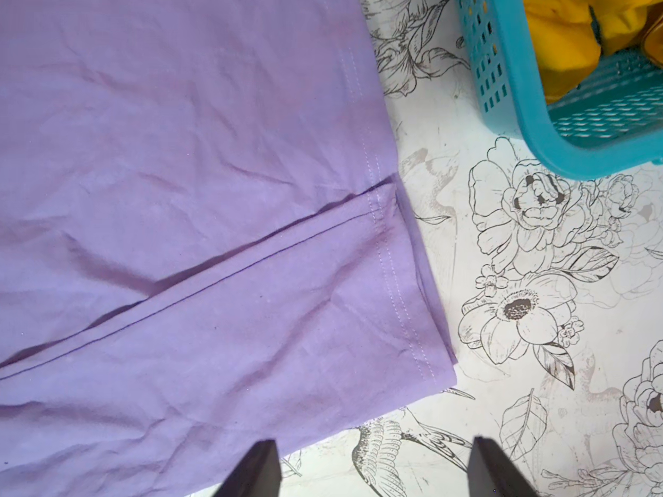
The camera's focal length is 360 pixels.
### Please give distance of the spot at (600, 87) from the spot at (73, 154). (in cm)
~36.6 centimeters

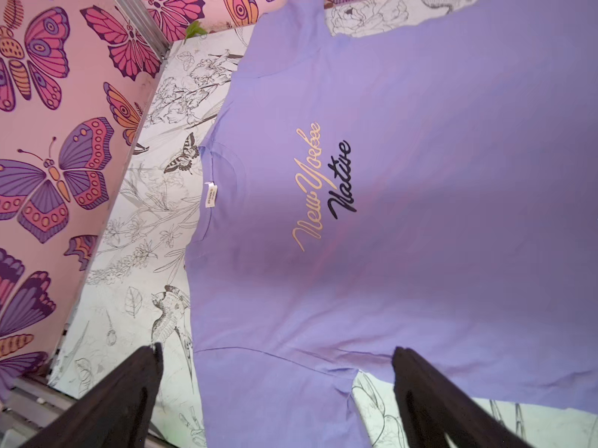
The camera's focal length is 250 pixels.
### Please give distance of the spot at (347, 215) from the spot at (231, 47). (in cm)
~44.0 centimeters

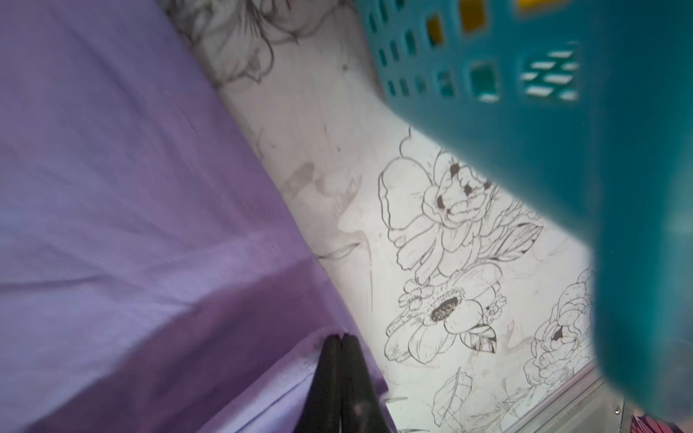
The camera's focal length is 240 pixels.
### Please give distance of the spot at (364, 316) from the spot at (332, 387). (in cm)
~8.3 centimeters

